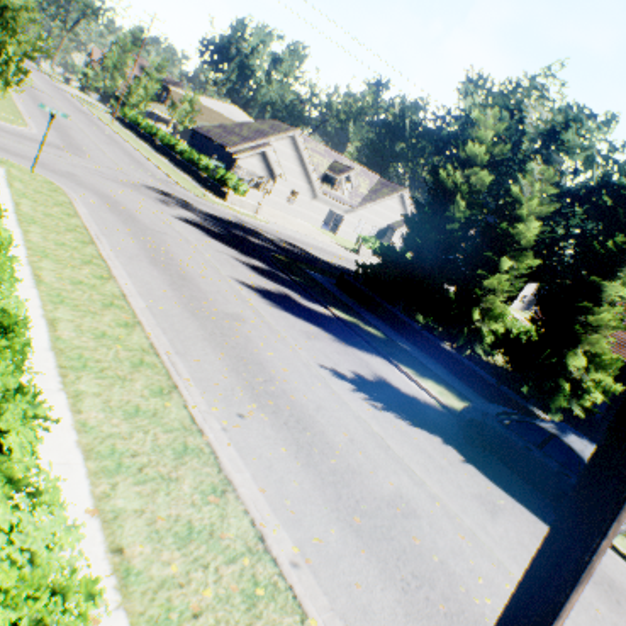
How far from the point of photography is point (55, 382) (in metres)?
8.86

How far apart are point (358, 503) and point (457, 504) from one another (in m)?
2.58

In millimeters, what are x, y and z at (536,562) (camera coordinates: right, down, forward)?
(874, 967, 2046)

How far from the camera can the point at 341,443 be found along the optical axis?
1113cm

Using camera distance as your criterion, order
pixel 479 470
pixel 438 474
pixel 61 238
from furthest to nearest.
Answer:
pixel 61 238, pixel 479 470, pixel 438 474

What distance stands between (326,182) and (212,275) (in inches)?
1527

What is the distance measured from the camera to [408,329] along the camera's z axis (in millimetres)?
23005

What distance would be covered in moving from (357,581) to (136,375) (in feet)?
16.9

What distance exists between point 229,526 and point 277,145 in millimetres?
47024

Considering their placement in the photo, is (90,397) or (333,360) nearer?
(90,397)

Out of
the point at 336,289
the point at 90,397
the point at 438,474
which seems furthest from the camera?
the point at 336,289

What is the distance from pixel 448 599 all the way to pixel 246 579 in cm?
316

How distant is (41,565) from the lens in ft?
11.7

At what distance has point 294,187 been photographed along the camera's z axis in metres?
53.2

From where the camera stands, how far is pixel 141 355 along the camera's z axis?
430 inches

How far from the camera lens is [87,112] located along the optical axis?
60.4m

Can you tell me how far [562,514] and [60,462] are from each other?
6.66 meters

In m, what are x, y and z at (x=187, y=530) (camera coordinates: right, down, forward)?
(-1.47, 2.61, 6.95)

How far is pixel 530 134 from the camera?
30589 millimetres

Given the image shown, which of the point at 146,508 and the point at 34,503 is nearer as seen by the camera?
the point at 34,503

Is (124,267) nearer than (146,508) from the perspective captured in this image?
No

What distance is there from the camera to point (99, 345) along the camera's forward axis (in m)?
10.6

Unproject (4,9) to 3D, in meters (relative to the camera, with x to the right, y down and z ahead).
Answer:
(-10.05, -10.08, 19.15)
